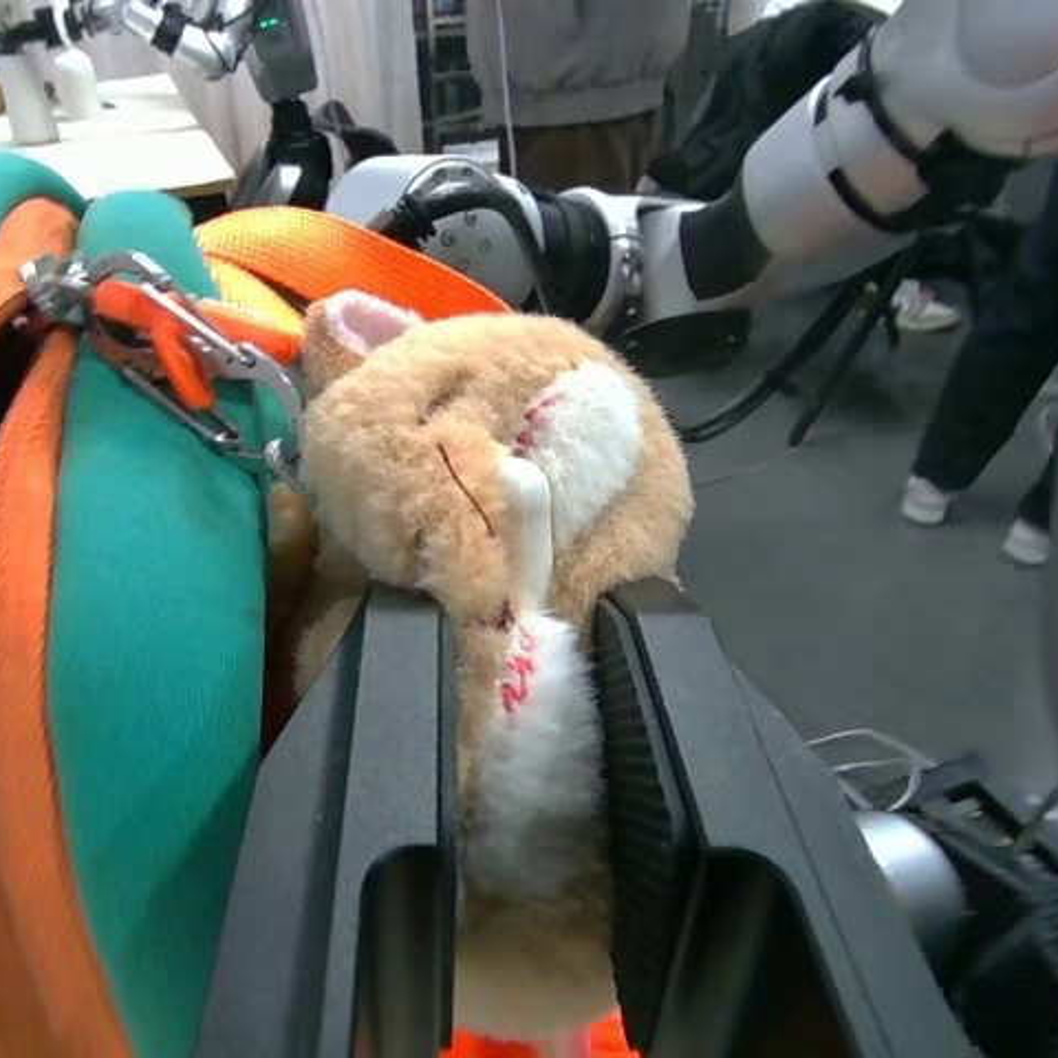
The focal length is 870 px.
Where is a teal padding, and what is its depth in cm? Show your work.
Location: (157, 567)
Opposite edges: (50, 699), (259, 707)
Apparent size = √((259 − 50)² + (707 − 699)²) = 209 px
Real size ≈ 2.0 cm
Distance = focal length × real size ÷ apparent size = 870 × 2.0 ÷ 209 = 8.3 cm
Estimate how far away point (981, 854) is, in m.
0.32
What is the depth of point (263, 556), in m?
0.10
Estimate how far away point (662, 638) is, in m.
0.08
